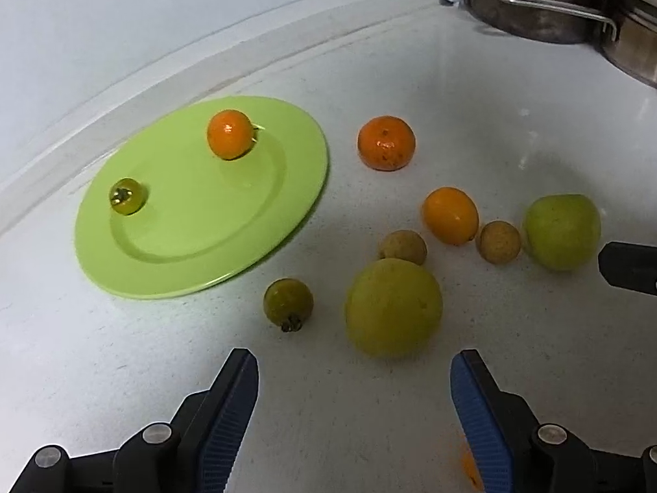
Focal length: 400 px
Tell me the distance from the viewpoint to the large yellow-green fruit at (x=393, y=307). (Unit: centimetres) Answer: 18.5 cm
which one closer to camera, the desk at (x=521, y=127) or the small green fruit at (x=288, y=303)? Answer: the small green fruit
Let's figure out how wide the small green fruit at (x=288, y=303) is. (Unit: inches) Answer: 1.1 in
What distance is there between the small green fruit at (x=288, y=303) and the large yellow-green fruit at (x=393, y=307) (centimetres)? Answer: 6.3 cm
